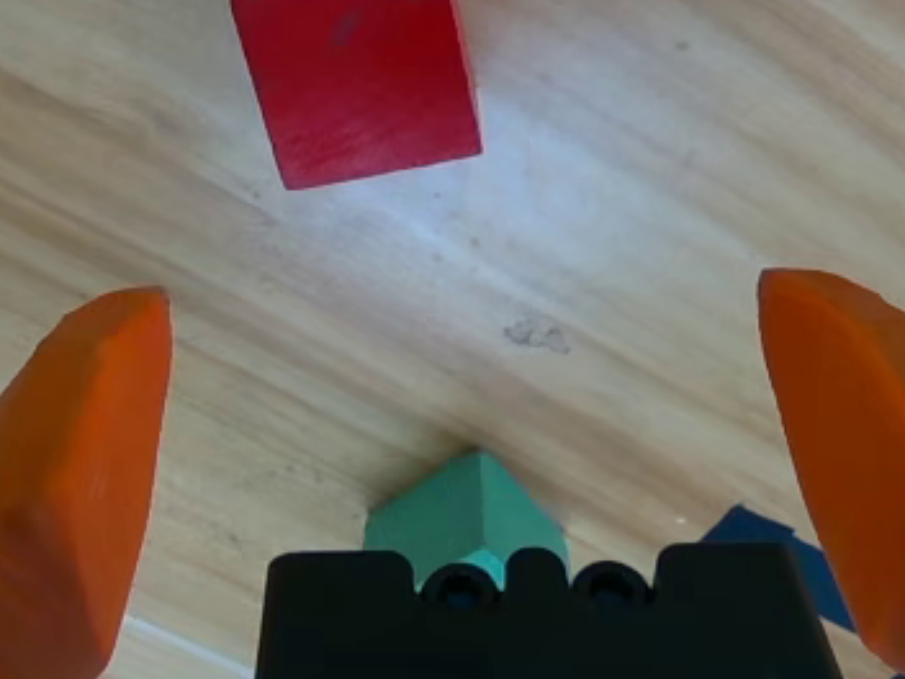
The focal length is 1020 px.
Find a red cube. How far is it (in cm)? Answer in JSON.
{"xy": [356, 52], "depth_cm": 18.6}
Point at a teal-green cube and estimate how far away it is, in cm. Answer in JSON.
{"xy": [466, 523], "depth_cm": 24.9}
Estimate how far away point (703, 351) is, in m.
0.259
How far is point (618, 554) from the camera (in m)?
0.289
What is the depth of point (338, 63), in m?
0.187
